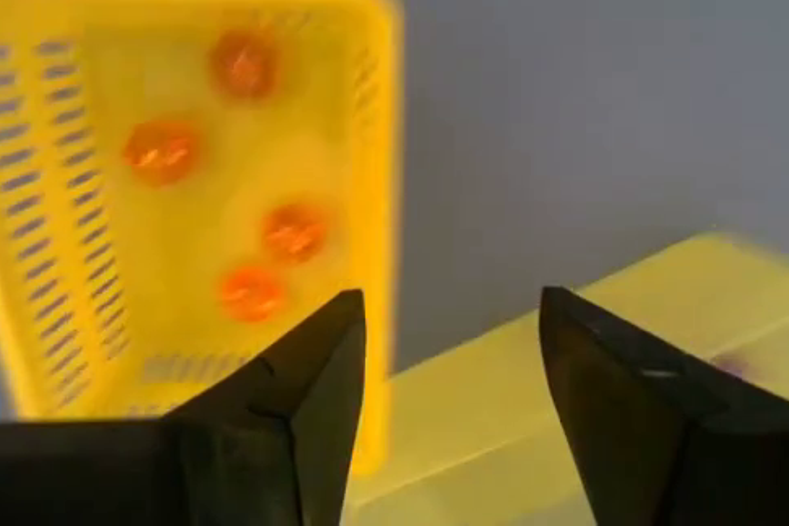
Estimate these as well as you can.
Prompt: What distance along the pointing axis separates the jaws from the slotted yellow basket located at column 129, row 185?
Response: 88 millimeters

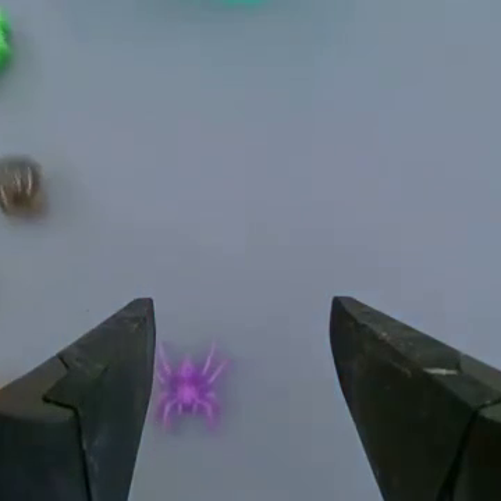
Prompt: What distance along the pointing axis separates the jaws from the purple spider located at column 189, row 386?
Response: 33 millimeters

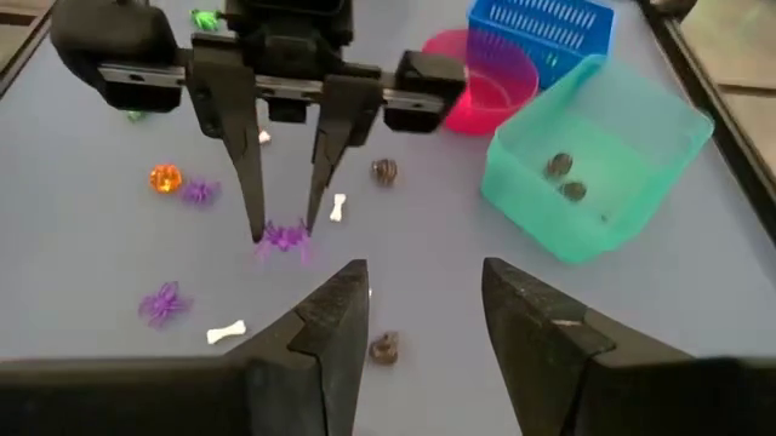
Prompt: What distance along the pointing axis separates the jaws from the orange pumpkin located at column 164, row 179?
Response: 214 millimeters

